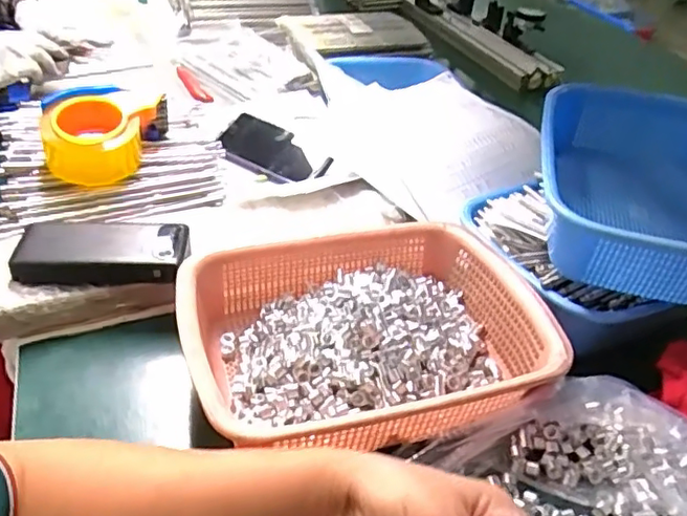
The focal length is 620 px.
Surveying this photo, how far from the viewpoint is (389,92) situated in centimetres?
87.2

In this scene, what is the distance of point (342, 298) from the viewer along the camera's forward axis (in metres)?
0.56

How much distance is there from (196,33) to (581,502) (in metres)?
0.97

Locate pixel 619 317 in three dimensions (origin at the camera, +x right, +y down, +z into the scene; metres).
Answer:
(0.236, 0.051, 0.544)

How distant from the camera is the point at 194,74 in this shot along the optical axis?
101.8 cm

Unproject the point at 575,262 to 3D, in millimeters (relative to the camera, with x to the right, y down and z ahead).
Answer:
(193, 4, 527)

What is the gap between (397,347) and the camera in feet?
1.68

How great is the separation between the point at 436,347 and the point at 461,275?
113 millimetres

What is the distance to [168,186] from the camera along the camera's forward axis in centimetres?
68.5

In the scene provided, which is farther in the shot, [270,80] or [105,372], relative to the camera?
[270,80]

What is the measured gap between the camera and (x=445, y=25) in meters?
1.29

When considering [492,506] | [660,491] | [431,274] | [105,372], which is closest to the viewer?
[492,506]

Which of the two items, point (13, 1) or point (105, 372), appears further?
point (13, 1)

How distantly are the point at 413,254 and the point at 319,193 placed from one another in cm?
14.7

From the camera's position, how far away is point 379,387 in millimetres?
496

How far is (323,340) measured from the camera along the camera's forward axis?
1.704 feet

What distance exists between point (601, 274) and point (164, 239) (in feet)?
1.27

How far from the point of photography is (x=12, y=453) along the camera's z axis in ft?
1.14

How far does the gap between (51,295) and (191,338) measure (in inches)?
7.18

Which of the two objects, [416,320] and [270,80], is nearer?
[416,320]

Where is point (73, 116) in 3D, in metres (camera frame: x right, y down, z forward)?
(-0.298, -0.156, 0.672)

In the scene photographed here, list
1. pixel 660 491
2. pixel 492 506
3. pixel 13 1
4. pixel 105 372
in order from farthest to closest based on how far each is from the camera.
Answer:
pixel 13 1 → pixel 105 372 → pixel 660 491 → pixel 492 506

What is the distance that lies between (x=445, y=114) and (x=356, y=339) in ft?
1.37
